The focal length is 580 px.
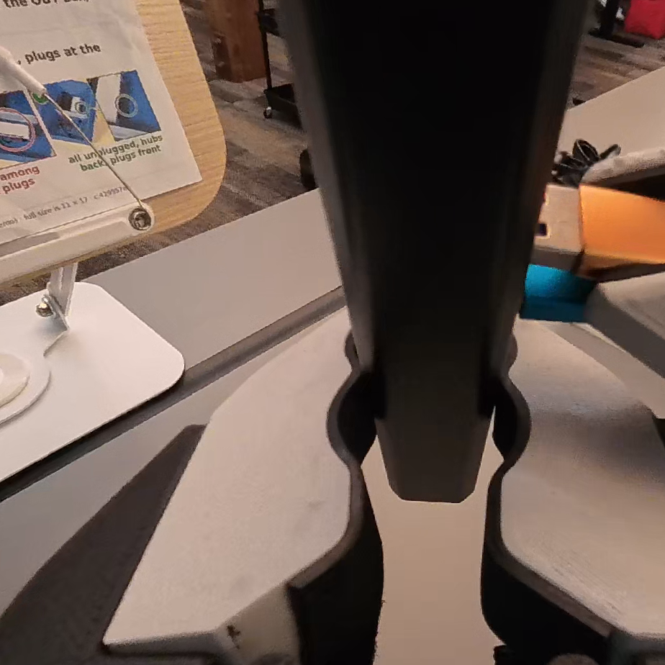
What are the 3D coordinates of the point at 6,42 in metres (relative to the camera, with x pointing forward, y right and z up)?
(0.314, -0.147, 0.135)

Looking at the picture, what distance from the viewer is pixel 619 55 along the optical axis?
3.604 metres

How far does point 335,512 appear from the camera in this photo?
7.8cm

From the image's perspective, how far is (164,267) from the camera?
0.562 metres

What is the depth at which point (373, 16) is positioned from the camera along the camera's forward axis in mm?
45

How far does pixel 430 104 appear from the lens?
4.9 centimetres

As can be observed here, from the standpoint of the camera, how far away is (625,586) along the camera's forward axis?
2.42 inches

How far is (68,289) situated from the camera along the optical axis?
1.467ft

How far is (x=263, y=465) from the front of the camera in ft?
0.287

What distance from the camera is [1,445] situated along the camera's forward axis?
1.320ft
